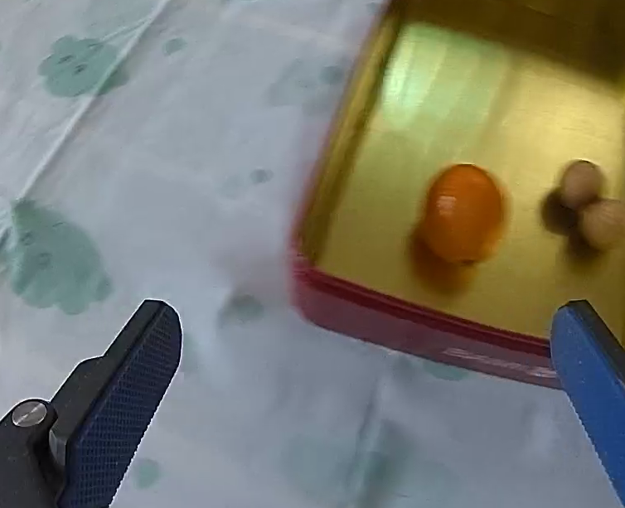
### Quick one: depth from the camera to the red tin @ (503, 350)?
approximately 16.1 cm

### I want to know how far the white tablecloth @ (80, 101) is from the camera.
approximately 24.5 cm

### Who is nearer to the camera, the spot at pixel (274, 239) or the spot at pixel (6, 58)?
the spot at pixel (274, 239)

